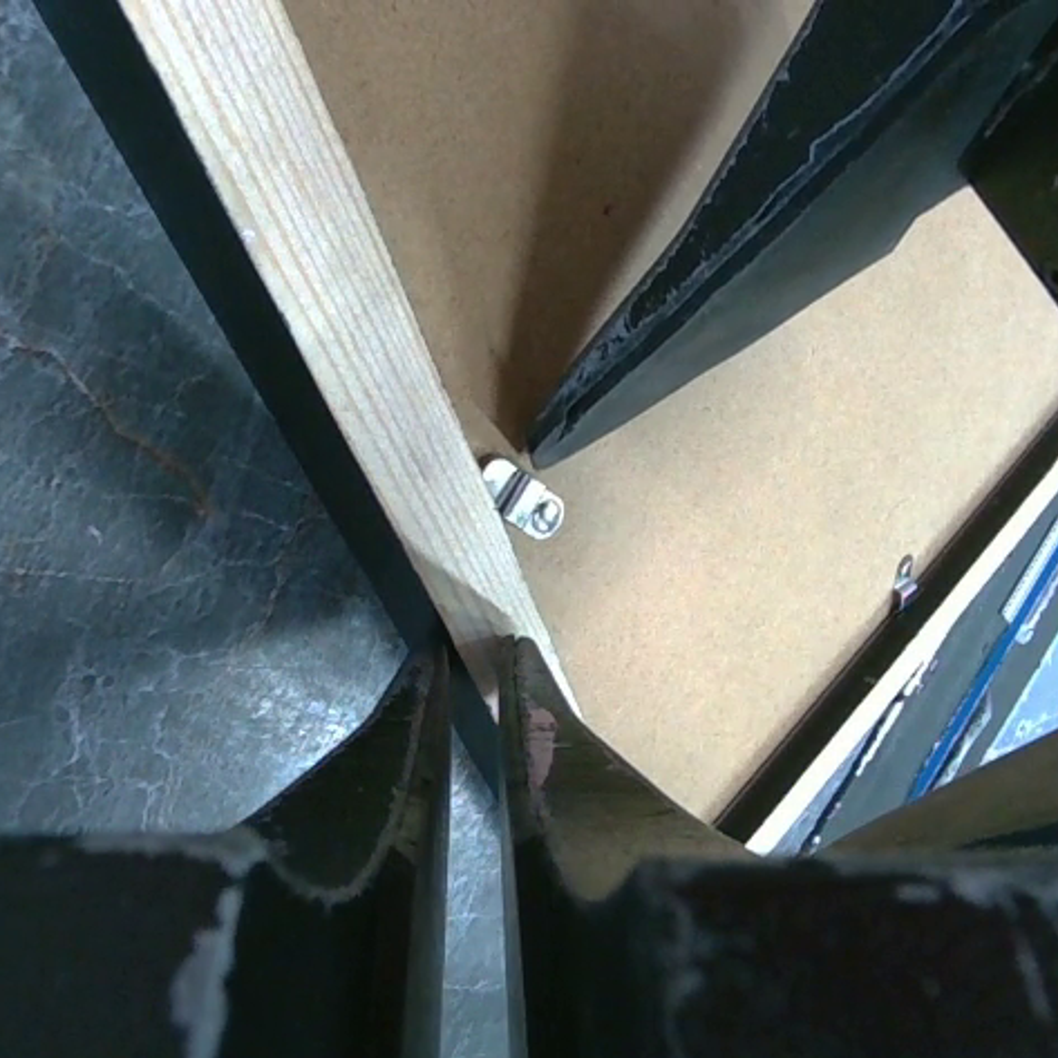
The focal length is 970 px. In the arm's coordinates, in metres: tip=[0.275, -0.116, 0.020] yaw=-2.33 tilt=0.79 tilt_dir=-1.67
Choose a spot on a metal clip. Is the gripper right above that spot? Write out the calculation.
Metal clip: at (526, 502)
Where the gripper would land: (412, 621)
Offset right in the image ≈ 0.014 m
Offset up in the image ≈ 0.022 m
Image right, in the arm's axes = (cos(yaw), sin(yaw)) = (cos(-2.33), sin(-2.33)) = (-0.688, -0.725)
Image up, in the arm's axes = (-sin(yaw), cos(yaw)) = (0.725, -0.688)
Move = offset right × image right + offset up × image up = 0.014 × (-0.688, -0.725) + 0.022 × (0.725, -0.688) = (0.006, -0.025) m
Target = tip + move = (0.275, -0.116) + (0.006, -0.025) = (0.281, -0.141) m
Length of the move = √(0.006² + (-0.025)²) = 0.026 m
Lined up (within 0.02 m)? 0.026 ≥ 0.02, so no
